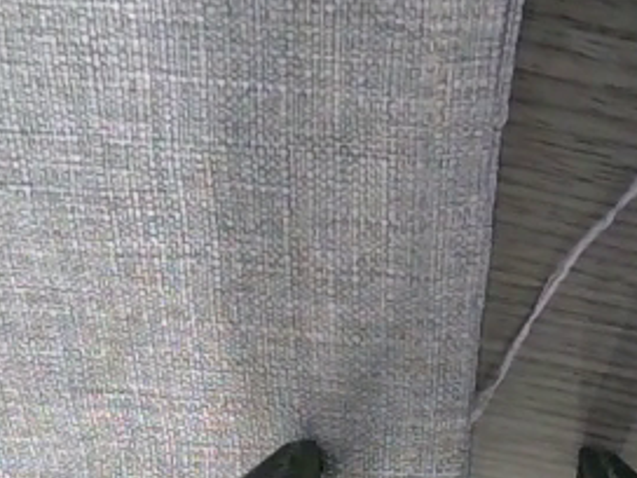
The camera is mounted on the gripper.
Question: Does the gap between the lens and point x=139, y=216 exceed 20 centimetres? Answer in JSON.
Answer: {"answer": false}

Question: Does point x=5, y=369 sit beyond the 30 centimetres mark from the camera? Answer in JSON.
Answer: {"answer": false}

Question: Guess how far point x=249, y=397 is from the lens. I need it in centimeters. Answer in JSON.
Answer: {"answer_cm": 14.9}

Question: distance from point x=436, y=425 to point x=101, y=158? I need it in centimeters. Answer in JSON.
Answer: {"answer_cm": 6.4}

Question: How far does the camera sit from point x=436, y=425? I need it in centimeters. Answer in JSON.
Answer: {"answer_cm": 14.5}

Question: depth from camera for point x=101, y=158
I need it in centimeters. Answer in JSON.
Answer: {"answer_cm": 13.5}

